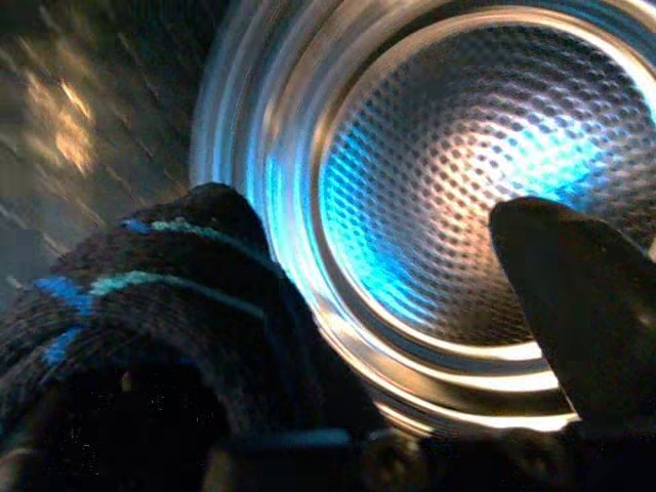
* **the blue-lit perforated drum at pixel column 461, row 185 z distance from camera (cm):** 41.1
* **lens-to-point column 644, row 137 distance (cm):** 33.3
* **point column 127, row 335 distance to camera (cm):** 5.9
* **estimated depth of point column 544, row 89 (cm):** 35.9
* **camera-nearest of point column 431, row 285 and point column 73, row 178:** point column 73, row 178
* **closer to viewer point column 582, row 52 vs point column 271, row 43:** point column 582, row 52
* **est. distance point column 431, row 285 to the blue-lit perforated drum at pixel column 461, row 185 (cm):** 10.8
